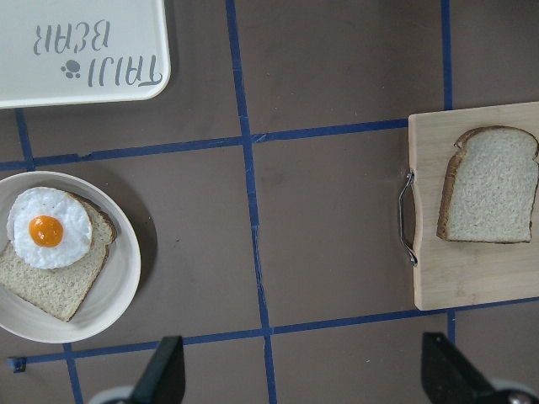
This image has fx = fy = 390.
Taking error as where the robot ended minus where it should be, in image x increasing rightward: if it should be at the egg near (49, 225) but ended at the bread near (493, 168), is the error positive or negative?
Positive.
If I want to set a napkin beside the egg near (49, 225) on the side away from the bread near (493, 168), which side of the egg near (49, 225) is that in the image, left or right?
Left.
